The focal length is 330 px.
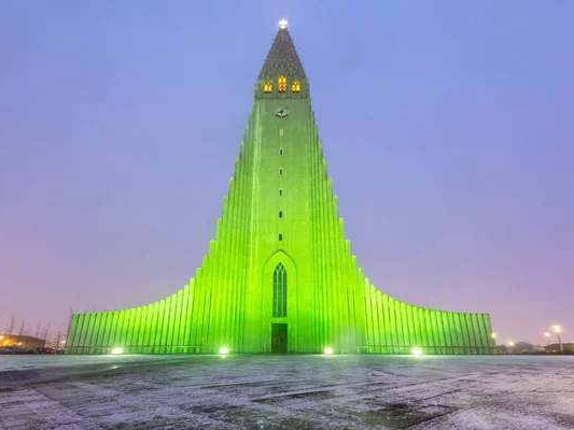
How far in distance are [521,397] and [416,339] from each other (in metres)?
27.0

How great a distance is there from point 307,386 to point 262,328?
24.2 meters

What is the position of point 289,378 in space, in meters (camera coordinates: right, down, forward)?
(0.05, 3.85, 7.68)

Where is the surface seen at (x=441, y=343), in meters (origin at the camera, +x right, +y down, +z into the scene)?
(13.88, 11.61, 29.73)

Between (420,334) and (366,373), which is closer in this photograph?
(366,373)

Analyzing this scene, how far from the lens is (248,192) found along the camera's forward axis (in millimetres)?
33486

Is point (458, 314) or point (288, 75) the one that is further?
point (288, 75)

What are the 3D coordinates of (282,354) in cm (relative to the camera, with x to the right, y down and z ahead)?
(-34, 1077, 2531)

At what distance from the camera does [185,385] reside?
669 cm

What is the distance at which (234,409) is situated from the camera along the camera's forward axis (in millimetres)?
4254

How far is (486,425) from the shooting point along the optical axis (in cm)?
347

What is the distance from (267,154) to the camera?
35.1 metres

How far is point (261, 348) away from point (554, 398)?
1021 inches

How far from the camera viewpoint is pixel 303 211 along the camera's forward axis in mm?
32490

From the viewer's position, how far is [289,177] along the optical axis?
34004mm

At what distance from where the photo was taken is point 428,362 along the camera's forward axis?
1422 centimetres

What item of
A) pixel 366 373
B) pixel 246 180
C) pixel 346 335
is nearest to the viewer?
pixel 366 373

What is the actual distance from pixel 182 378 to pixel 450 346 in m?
29.0

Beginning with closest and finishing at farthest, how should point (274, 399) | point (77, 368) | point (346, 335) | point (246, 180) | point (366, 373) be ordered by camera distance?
1. point (274, 399)
2. point (366, 373)
3. point (77, 368)
4. point (346, 335)
5. point (246, 180)

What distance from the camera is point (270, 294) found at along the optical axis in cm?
3059

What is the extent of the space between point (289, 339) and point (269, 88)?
28.3 meters

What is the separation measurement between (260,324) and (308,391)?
81.7 feet

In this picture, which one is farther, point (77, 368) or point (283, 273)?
point (283, 273)
